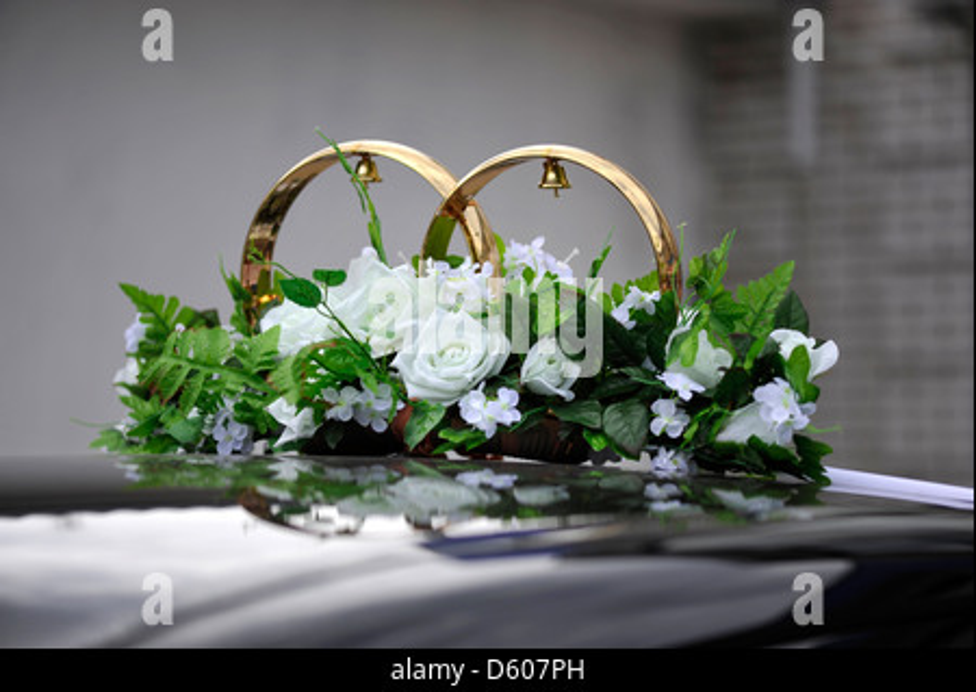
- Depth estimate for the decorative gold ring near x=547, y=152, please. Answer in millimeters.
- 1452 mm
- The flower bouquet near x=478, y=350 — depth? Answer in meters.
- 1.330 m
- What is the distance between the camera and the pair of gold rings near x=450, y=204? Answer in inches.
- 59.1 in
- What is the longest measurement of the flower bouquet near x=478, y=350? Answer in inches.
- 21.3 in
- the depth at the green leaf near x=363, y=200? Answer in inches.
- 59.9 in
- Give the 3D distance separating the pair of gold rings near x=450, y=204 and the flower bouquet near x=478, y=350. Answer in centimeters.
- 21.2 cm
